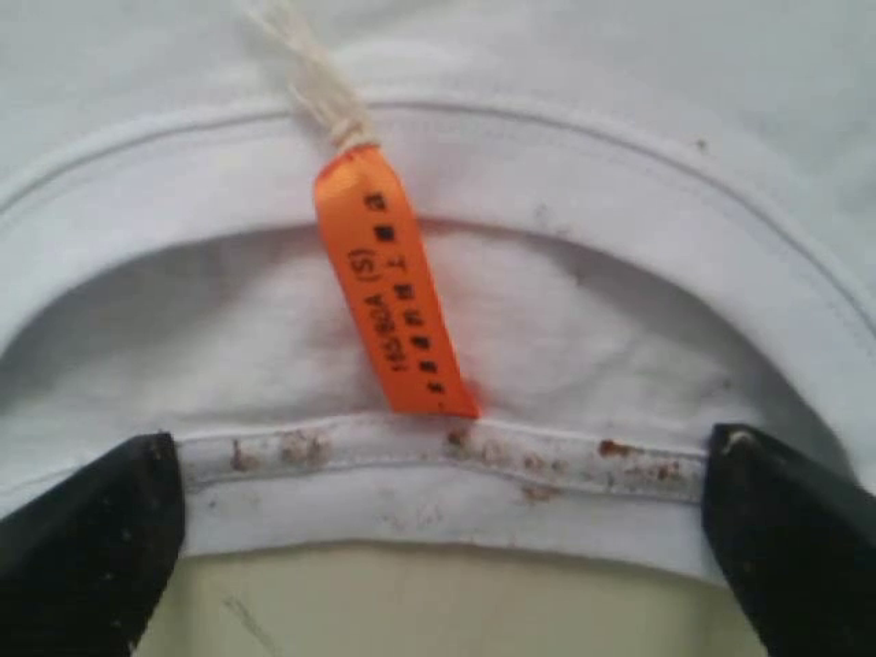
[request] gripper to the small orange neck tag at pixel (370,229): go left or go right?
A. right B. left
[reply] B.
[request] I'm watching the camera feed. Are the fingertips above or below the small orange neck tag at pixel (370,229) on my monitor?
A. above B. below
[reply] B.
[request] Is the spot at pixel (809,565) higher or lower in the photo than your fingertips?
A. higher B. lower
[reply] B.
